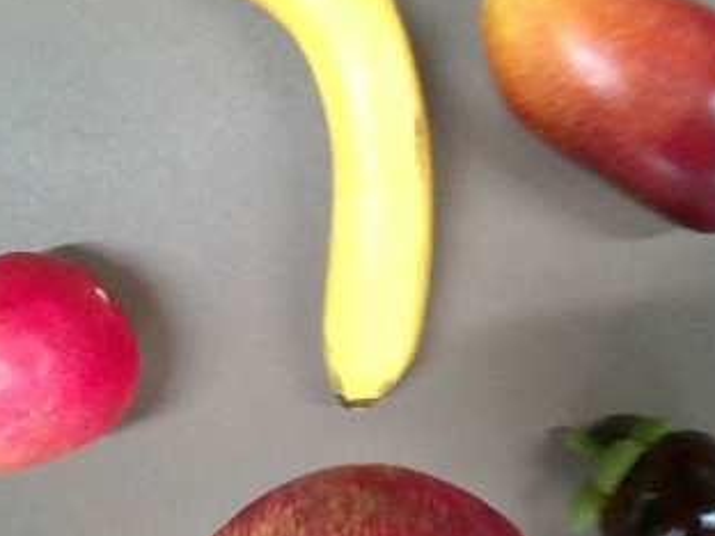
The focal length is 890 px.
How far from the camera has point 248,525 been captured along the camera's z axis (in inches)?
5.61

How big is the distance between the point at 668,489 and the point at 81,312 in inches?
8.21

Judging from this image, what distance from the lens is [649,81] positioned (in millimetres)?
270

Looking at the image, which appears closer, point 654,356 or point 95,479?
point 654,356

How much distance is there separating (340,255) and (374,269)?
0.013 metres

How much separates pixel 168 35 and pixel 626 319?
0.665 feet

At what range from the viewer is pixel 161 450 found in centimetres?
36.1

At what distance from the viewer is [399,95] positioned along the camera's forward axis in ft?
0.975

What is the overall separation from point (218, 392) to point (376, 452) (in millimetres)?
67

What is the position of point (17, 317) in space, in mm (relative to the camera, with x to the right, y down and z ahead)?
(-108, 16, 291)

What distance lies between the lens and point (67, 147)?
13.66 inches

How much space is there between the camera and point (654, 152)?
277mm

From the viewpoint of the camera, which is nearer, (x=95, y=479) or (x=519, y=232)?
(x=519, y=232)

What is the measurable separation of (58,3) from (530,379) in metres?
0.226

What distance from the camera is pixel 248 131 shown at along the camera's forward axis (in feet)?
1.117

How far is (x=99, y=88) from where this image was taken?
0.343 metres

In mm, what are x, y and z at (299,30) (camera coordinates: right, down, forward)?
(-19, -78, 302)

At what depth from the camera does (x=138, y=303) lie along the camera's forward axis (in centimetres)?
35.3

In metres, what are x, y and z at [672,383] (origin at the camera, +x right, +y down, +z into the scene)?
(0.124, 0.045, 0.339)

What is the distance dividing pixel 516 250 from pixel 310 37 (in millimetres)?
109

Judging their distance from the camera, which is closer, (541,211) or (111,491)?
(541,211)
